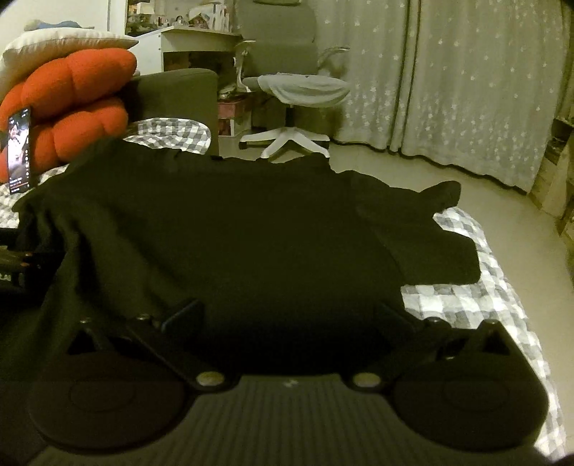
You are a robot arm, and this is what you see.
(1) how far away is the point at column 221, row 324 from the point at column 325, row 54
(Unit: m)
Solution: 1.645 m
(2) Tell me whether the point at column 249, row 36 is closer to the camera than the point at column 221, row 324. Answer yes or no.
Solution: no
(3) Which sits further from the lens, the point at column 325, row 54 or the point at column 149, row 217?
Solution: the point at column 325, row 54
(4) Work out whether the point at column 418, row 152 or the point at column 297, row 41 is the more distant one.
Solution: the point at column 418, row 152
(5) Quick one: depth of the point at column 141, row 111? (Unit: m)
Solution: 0.521 m
